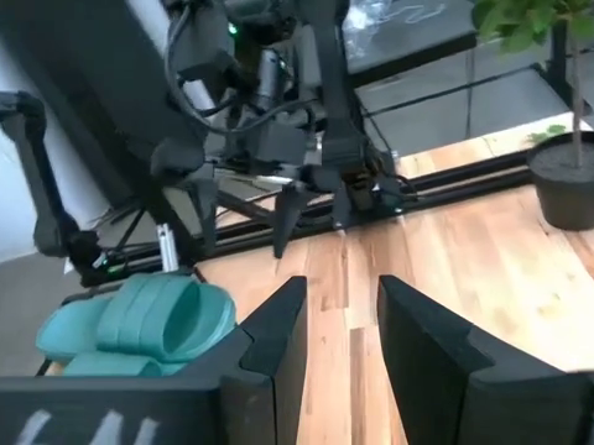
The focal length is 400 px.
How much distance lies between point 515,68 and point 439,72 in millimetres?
602

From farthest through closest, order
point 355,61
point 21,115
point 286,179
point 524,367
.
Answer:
point 355,61
point 21,115
point 286,179
point 524,367

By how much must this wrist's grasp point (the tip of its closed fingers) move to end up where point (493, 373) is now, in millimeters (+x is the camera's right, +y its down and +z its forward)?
(15, 3, -52)

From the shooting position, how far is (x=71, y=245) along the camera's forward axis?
2.682 ft

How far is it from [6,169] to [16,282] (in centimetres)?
82.7

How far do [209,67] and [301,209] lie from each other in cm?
17.3

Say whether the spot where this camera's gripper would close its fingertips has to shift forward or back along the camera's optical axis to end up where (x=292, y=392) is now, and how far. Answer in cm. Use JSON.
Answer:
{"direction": "back", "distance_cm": 3.5}

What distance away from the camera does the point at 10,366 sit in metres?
2.23

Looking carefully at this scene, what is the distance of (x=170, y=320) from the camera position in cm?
41.1

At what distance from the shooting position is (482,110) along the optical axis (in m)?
2.61

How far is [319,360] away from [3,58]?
3.14 meters

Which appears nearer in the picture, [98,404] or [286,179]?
[98,404]

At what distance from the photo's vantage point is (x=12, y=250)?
3281 mm

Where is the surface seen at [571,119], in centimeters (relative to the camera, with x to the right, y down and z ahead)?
(52.0, -19.6, 73.6)

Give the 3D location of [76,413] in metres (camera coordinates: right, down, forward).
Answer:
(-0.019, 0.017, 0.035)

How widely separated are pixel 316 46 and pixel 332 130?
0.12m

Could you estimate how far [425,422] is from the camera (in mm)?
73

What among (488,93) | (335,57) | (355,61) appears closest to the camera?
(335,57)

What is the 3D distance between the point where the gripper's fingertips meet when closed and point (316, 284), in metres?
0.55

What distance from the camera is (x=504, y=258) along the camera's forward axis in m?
0.55

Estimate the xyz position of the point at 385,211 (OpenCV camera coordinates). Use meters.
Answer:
(0.158, -0.019, 0.707)

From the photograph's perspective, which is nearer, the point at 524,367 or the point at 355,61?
the point at 524,367

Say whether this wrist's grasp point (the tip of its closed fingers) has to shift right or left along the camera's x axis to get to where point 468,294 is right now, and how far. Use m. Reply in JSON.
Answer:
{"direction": "right", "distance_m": 0.217}

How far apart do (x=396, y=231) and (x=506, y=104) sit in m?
2.36

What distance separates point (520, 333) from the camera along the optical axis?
46.3cm

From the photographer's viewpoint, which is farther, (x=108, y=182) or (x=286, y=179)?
(x=108, y=182)

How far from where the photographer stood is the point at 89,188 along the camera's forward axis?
125.38 inches
